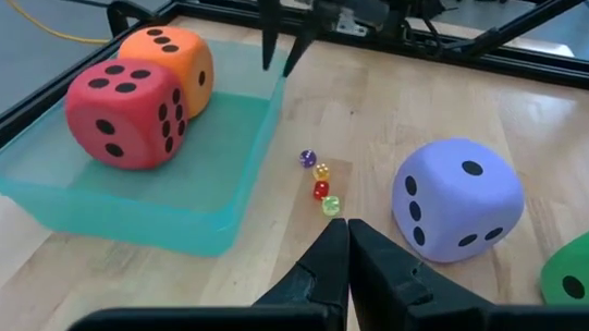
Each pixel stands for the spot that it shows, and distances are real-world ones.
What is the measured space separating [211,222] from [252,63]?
0.247m

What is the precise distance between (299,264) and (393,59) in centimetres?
55.0

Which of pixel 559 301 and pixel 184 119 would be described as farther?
pixel 184 119

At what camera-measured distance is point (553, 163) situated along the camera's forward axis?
1.324 feet

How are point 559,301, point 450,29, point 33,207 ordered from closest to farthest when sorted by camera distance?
1. point 559,301
2. point 33,207
3. point 450,29

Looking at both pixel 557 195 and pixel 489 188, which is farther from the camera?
pixel 557 195

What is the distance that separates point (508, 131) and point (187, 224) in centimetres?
41.3

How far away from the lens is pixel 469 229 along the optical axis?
260mm

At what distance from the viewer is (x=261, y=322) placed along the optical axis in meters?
0.035

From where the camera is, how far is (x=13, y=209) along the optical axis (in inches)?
12.44

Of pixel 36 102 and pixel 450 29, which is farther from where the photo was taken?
pixel 450 29

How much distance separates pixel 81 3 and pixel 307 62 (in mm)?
2825

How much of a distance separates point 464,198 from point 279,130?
228mm

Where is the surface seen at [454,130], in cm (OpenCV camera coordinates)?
(20.5, -4.5, 43.9)

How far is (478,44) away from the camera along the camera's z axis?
0.547 m

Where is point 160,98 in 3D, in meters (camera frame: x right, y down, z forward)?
(-0.117, -0.059, 0.317)

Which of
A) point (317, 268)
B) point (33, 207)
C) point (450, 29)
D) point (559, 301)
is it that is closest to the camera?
point (317, 268)

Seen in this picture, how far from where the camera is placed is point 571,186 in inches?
14.86

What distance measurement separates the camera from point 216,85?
1.506 feet

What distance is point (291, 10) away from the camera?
2.019ft

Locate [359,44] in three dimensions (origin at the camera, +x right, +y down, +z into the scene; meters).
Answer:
(0.109, -0.201, 0.581)

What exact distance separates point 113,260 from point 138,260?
19mm

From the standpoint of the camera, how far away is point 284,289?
6.4cm
